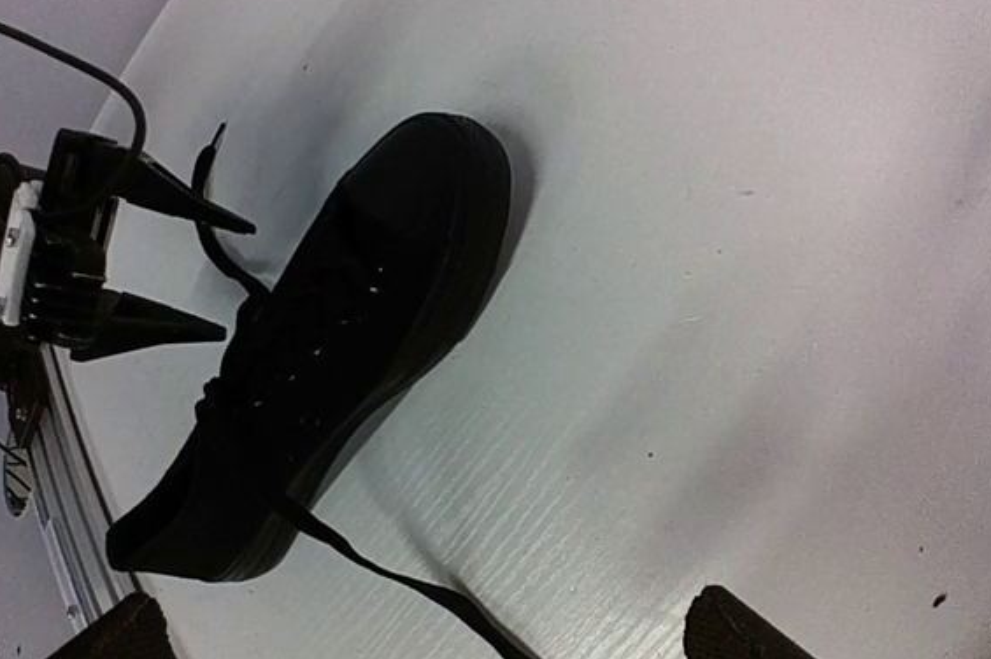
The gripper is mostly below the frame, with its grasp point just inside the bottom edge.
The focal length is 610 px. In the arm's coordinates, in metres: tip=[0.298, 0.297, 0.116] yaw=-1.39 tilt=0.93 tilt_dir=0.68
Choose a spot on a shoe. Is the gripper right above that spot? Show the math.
Shoe: at (379, 290)
Going straight down, the gripper lands at: (623, 562)
Offset right in the image ≈ -0.070 m
Offset up in the image ≈ 0.100 m
Image right, in the arm's axes = (cos(yaw), sin(yaw)) = (cos(-1.39), sin(-1.39)) = (0.180, -0.984)
Image up, in the arm's axes = (-sin(yaw), cos(yaw)) = (0.984, 0.180)
Move = offset right × image right + offset up × image up = -0.070 × (0.180, -0.984) + 0.100 × (0.984, 0.180) = (0.086, 0.087) m
Goal = tip + move = (0.298, 0.297) + (0.086, 0.087) = (0.384, 0.384) m
Length of the move = √(0.086² + 0.087²) = 0.122 m
Lined up (within 0.02 m)? 0.122 ≥ 0.02, so no
